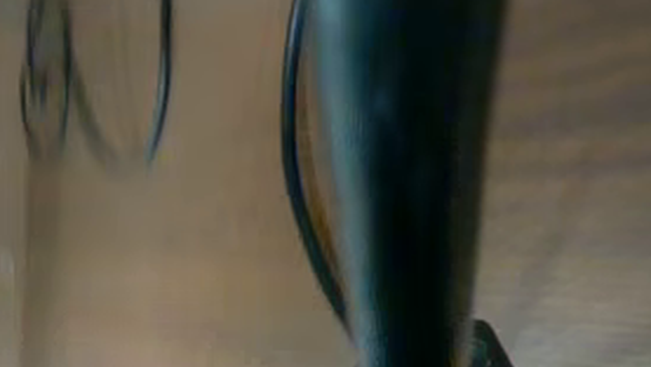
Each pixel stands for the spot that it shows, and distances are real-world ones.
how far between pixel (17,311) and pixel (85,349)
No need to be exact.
17 in.
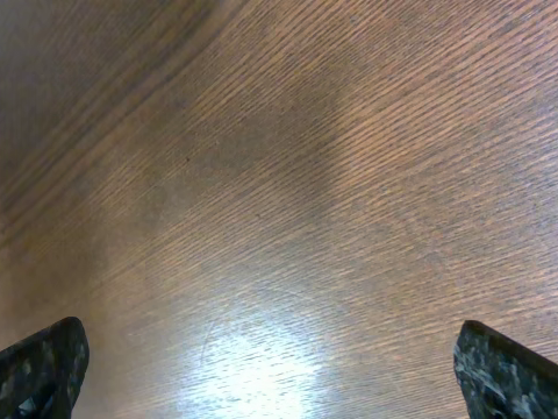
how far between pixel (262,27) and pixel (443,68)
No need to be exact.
3 in.
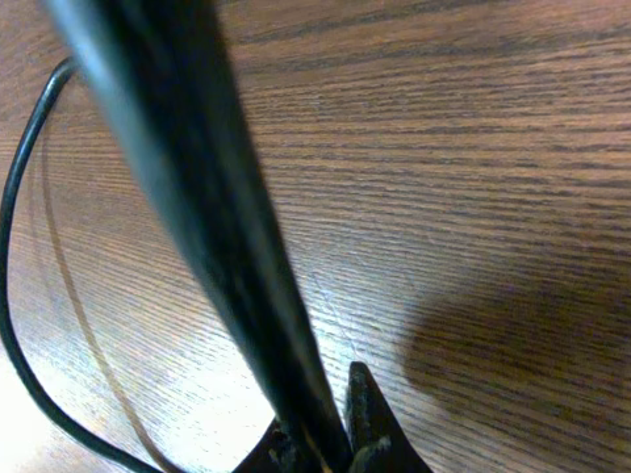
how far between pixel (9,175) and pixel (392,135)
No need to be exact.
9 in.
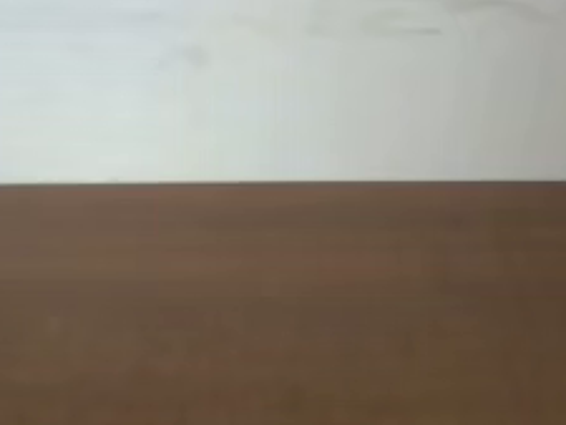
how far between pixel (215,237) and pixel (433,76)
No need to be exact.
8 in.
